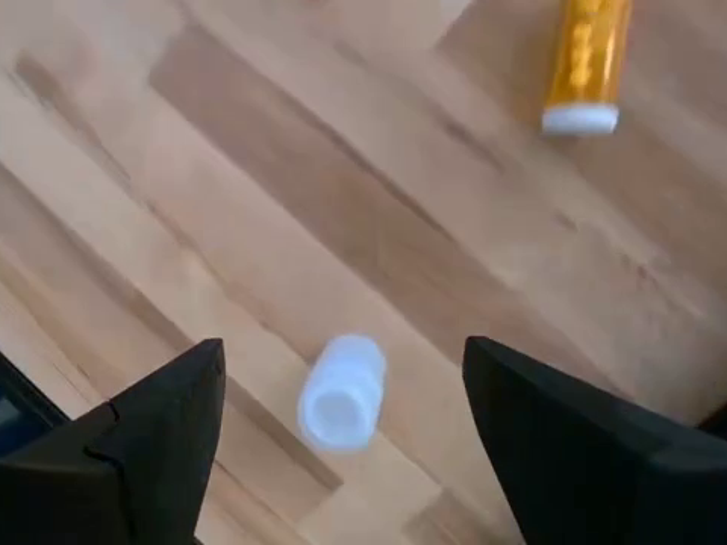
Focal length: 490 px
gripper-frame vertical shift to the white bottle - down by 0.057 m
